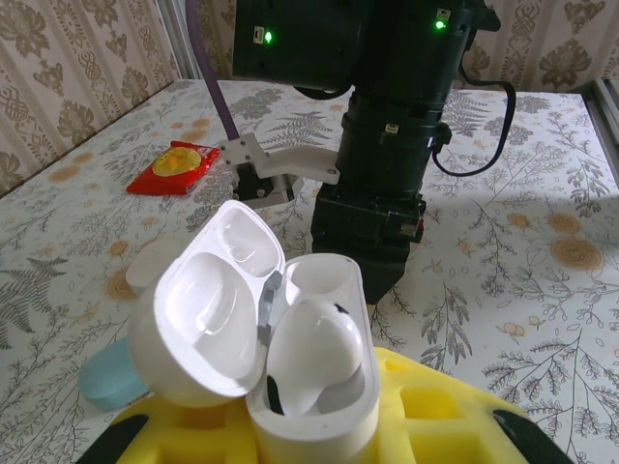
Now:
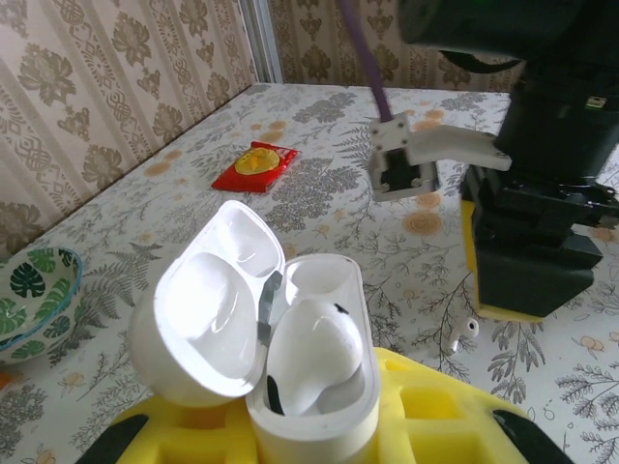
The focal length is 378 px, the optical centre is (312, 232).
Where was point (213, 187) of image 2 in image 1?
[128, 191]
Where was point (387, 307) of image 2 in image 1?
hidden
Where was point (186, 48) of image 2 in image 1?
[93, 40]
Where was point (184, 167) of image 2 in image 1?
[95, 171]
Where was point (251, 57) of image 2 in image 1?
[172, 51]
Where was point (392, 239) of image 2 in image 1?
hidden
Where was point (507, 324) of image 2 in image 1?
[435, 317]
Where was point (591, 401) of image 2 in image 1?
[515, 387]
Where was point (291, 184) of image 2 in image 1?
[215, 184]
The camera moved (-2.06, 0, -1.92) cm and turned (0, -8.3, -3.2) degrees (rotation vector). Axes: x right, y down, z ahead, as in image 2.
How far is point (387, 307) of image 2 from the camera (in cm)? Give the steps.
Match in image 1: hidden, so can't triangulate
Estimated depth ~ 32.3 cm
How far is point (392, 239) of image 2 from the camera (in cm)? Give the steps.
Match in image 1: hidden, so can't triangulate
Estimated depth ~ 38.5 cm
